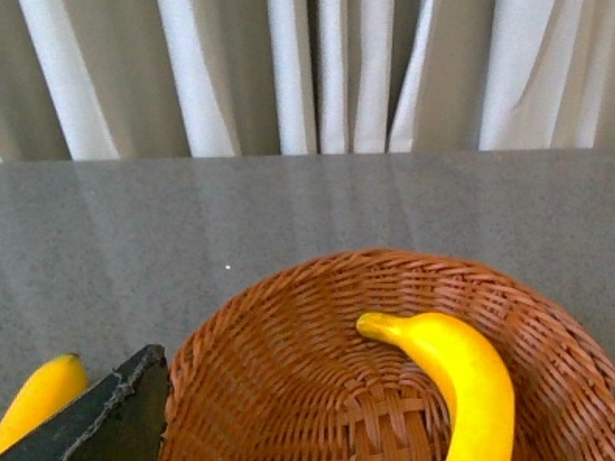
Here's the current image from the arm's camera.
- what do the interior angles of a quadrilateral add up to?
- they add up to 360 degrees.
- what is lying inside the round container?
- a yellow banana is lying inside the wicker basket.
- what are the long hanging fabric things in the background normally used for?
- covering windows or blocking light
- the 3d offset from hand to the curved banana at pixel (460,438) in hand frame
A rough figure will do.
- 3 cm right, 17 cm down, 13 cm forward.
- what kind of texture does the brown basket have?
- it has a woven wicker texture.
